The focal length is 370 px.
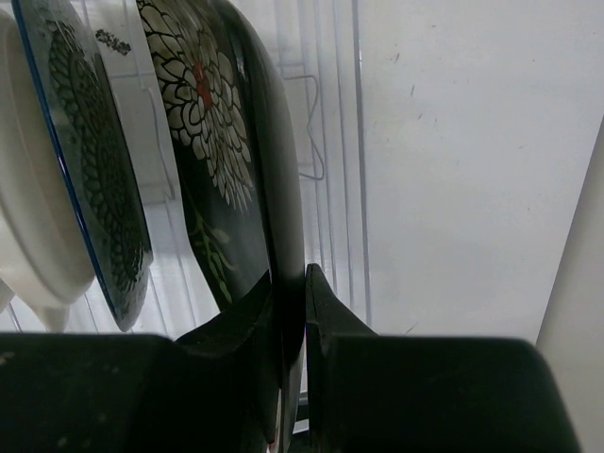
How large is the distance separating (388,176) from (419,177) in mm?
39

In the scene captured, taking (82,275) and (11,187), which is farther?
(82,275)

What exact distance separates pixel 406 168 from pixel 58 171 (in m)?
0.326

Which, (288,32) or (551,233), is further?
(551,233)

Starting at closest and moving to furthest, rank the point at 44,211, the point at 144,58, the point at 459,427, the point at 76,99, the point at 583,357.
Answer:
1. the point at 459,427
2. the point at 76,99
3. the point at 44,211
4. the point at 144,58
5. the point at 583,357

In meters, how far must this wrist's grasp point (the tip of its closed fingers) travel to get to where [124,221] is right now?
0.090

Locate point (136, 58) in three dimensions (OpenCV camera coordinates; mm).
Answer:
(-150, -143, 317)

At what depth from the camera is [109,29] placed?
1.005 feet

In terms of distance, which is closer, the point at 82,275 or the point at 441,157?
the point at 82,275

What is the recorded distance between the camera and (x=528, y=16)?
0.392m

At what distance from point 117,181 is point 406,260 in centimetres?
35.1

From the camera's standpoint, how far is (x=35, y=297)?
196mm

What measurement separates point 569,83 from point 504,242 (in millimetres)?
201

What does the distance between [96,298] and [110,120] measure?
0.257 m

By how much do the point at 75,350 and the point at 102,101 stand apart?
0.569ft

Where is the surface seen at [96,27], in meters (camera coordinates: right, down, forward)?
(-0.177, -0.163, 0.304)

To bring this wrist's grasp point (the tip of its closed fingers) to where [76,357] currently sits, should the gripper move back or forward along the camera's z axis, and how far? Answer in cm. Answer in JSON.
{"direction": "back", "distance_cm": 11.7}

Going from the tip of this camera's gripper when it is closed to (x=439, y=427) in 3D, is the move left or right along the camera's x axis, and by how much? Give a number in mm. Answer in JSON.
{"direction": "right", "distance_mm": 16}

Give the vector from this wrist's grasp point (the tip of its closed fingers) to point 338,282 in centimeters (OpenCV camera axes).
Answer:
(3.9, 5.0, 28.5)

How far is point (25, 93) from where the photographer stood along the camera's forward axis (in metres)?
0.185

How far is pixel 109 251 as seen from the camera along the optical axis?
0.530ft

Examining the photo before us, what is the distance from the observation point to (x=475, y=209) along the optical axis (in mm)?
451

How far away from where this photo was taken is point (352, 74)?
36.6 cm

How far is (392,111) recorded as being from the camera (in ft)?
1.271

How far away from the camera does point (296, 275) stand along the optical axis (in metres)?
0.123

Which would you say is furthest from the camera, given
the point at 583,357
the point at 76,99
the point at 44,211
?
the point at 583,357

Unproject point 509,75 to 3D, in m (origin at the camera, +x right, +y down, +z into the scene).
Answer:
(0.221, -0.164, 0.407)
